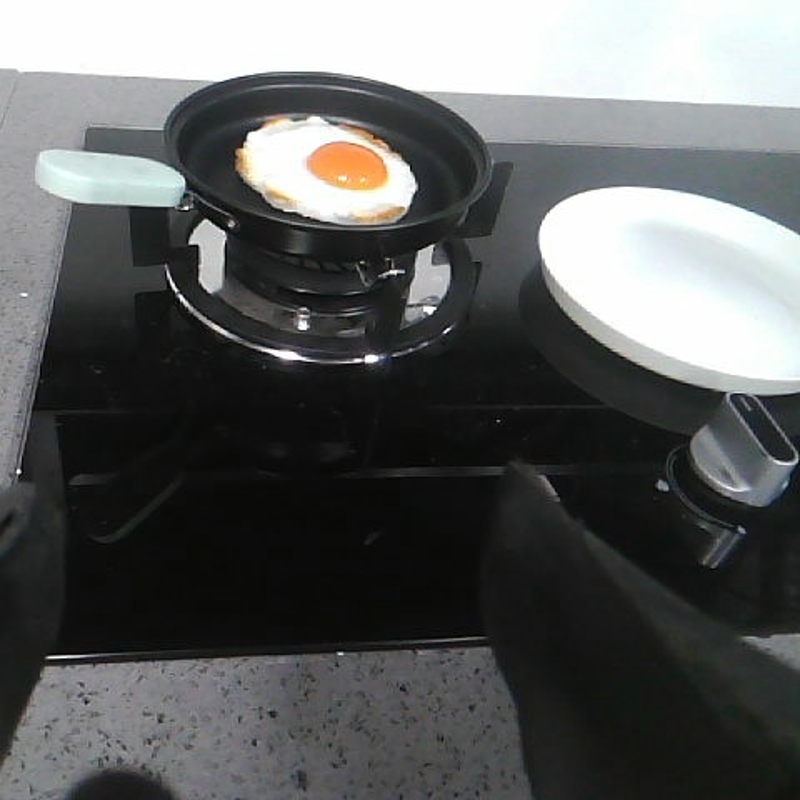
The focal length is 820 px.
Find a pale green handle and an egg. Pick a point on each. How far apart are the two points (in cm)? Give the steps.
Pale green handle: at (99, 179), depth ≈ 31.7 cm
Egg: at (320, 170), depth ≈ 41.4 cm
Gap across the image ≈ 9.3 cm
Depth gap = 41.4 − 31.7 = 9.7 cm
Straight-line distance = √(gap across the image² + depth gap²) = √(9.3² + 9.7²) = 13.4 cm
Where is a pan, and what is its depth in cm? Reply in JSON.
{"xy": [447, 154], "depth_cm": 43.9}
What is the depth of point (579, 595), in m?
0.091
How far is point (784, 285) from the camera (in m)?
0.493
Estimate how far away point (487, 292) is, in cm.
47.6
